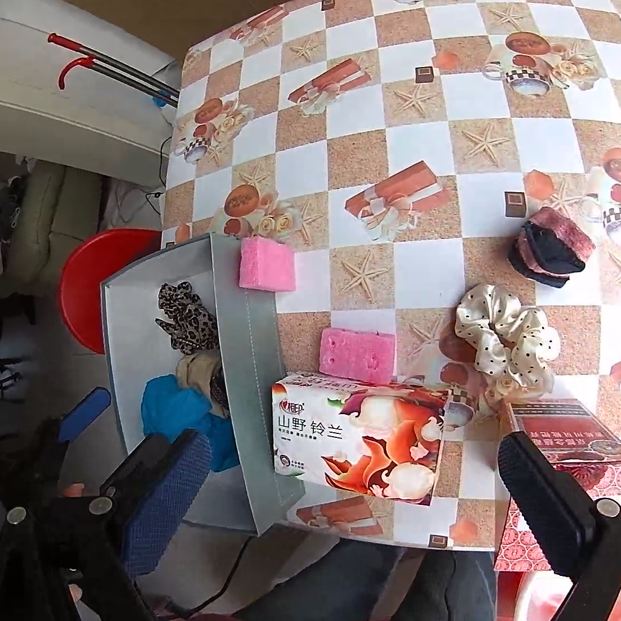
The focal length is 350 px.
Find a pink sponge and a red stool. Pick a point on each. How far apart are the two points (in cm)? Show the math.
Pink sponge: pixel (353, 355), depth ≈ 32.3 cm
Red stool: pixel (106, 253), depth ≈ 63.9 cm
Difference across the image ≈ 60.3 cm
Depth difference = 63.9 − 32.3 = 31.6 cm
Straight-line distance = √(difference across the image² + depth difference²) = √(60.3² + 31.6²) = 68.1 cm
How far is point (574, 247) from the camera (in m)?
0.223
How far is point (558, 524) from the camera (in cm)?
6.6
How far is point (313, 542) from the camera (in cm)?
91.4
